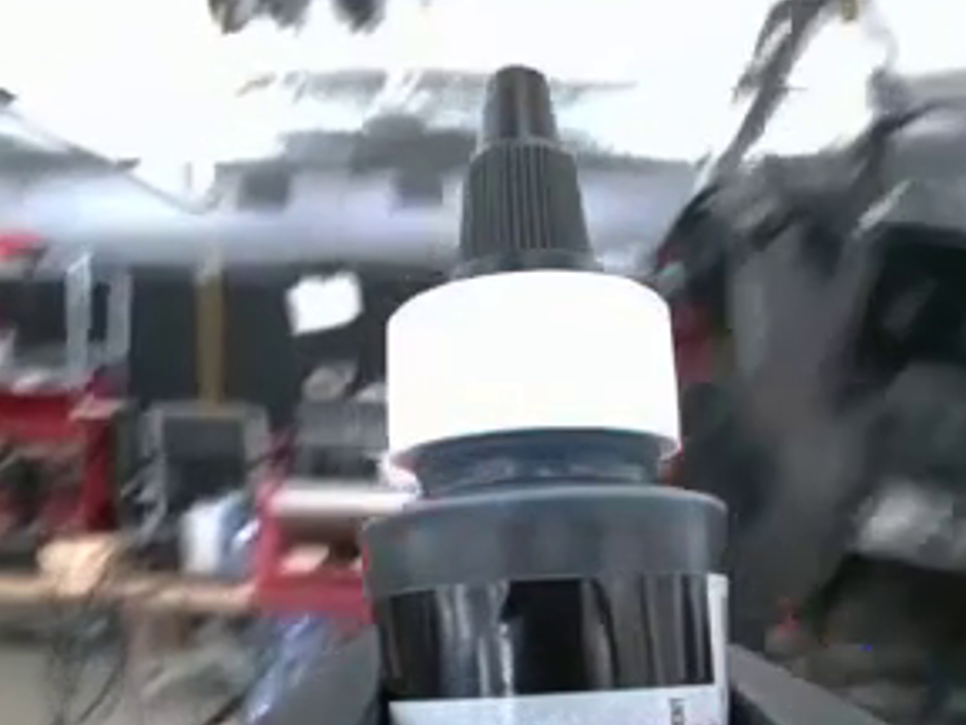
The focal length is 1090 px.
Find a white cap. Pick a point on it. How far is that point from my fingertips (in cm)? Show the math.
Where the fingertips would meet: pixel (552, 703), depth ≈ 11.0 cm
White cap: pixel (521, 350), depth ≈ 9.2 cm
Ahead = object depth − fingertip depth = 9.2 − 11.0 = -1.8 cm
Right of the fingertips ≈ -0.4 cm
Down from the fingertips ≈ -3.3 cm
Distance = √(ahead² + right² + down²) = √((-1.8)² + (-0.4)² + (-3.3)²) = 3.8 cm
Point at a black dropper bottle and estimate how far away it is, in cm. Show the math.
Pixel: (545, 568)
Edges: (371, 599), (723, 582)
Size in pixels = √((723 − 371)² + (599 − 582)²) = 352 px
Actual size ≈ 3.1 cm
Distance = focal length × actual size / size in pixels = 1090 × 3.1 / 352 = 9.6 cm
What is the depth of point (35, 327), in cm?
457.5
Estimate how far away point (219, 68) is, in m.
4.444
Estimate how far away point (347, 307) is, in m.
4.578
